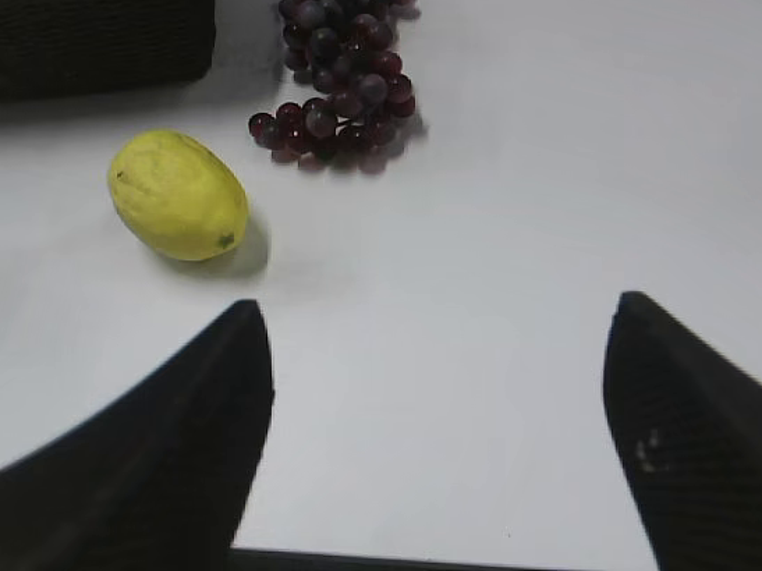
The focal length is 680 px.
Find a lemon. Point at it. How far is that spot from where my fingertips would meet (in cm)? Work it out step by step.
Where the fingertips would meet: pixel (442, 354), depth ≈ 12.1 cm
Lemon: pixel (176, 195), depth ≈ 36.3 cm
Ahead = object depth − fingertip depth = 36.3 − 12.1 = 24.2 cm
Right of the fingertips ≈ -14.3 cm
Down from the fingertips ≈ -3.4 cm
Total distance = √(ahead² + right² + down²) = √(24.2² + (-14.3)² + (-3.4)²) = 28.3 cm
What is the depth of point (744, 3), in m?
0.554
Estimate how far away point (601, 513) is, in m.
0.324
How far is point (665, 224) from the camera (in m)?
0.424
